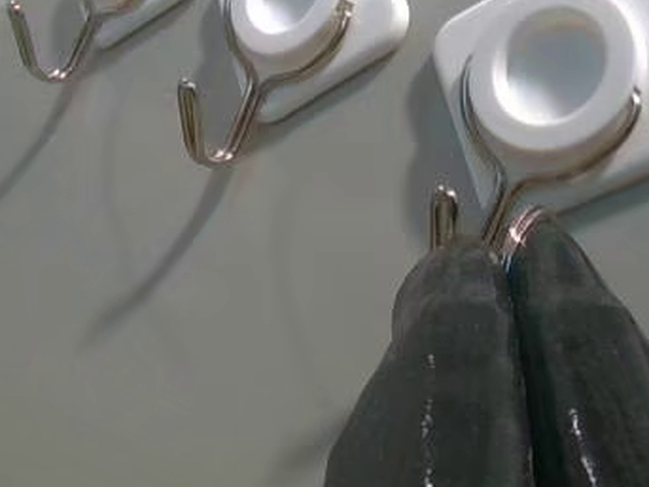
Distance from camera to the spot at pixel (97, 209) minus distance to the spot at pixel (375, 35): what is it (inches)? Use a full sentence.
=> Depth-wise, the spot at pixel (97, 209) exceeds the spot at pixel (375, 35) by 1.7 inches.
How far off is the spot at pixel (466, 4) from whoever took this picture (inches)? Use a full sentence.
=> In this image, the depth of the spot at pixel (466, 4) is roughly 5.3 inches.
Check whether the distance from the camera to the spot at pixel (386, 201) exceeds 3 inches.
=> yes
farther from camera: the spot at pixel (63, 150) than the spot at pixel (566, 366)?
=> yes
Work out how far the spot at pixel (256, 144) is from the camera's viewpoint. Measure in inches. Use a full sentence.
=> The spot at pixel (256, 144) has a depth from the camera of 6.2 inches.
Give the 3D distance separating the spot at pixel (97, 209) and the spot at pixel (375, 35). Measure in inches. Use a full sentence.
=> The distance of the spot at pixel (97, 209) from the spot at pixel (375, 35) is about 3.1 inches.
